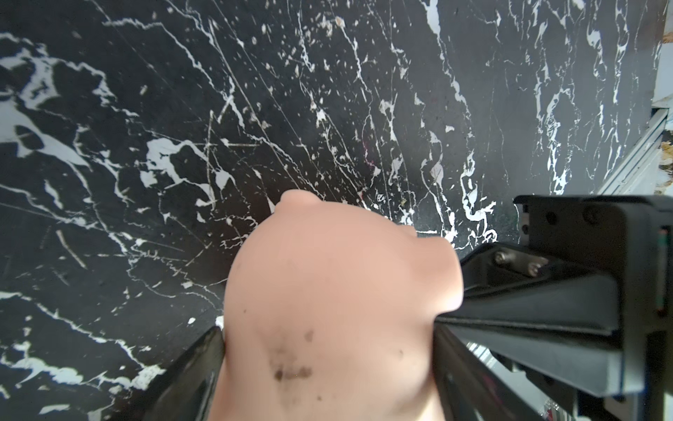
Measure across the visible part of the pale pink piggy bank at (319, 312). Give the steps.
Real size ≈ 7.8 cm
Endpoints: (224, 301), (432, 327)
Size in the image = √((432 - 224)² + (327 - 301)²) = 210 px
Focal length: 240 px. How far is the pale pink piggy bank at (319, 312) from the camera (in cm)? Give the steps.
Depth = focal length × real size / size in the image = 240 × 7.8 / 210 = 8.9 cm
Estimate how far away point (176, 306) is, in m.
0.14
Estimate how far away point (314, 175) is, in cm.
15.3
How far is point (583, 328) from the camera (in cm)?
9.0
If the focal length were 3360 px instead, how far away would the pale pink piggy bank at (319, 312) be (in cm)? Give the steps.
Depth = focal length × real size / size in the image = 3360 × 7.8 / 210 = 124.8 cm
